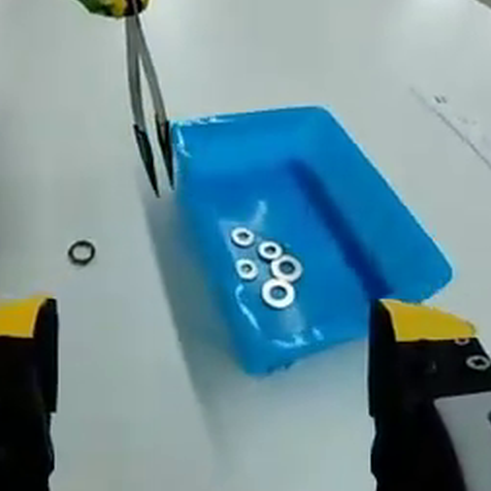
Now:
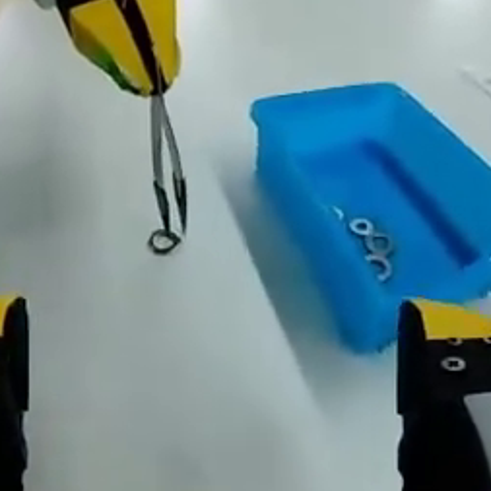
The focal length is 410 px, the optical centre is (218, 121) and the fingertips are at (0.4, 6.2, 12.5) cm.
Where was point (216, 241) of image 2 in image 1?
[128, 255]
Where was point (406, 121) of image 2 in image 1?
[329, 145]
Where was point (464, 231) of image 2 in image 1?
[377, 261]
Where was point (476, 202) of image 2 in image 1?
[388, 234]
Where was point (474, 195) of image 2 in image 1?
[387, 228]
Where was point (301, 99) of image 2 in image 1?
[222, 123]
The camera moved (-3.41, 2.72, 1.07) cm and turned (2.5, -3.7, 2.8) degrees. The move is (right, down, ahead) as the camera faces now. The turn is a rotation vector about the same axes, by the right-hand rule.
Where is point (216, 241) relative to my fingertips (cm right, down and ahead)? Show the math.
Same point in image 1: (128, 255)
Lens distortion: too large to triangulate
Depth by eye ~ 23.6 cm
Right of the camera ~ -0.1 cm
Down from the camera ~ 7.1 cm
Offset = (right, down, depth) - fingertips = (-0.1, 7.1, 23.6) - (0.4, 6.2, 12.5) = (-0.5, 0.9, 11.1) cm
Between the fingers? no
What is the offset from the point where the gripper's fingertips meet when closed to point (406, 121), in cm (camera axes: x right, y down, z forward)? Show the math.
Same point in image 1: (329, 145)
Lens distortion: too large to triangulate
Depth by eye ~ 28.0 cm
Right of the camera ~ 13.9 cm
Down from the camera ~ 0.0 cm
Offset = (right, down, depth) - fingertips = (13.9, 0.0, 28.0) - (0.4, 6.2, 12.5) = (13.5, -6.2, 15.5) cm
Between the fingers? no
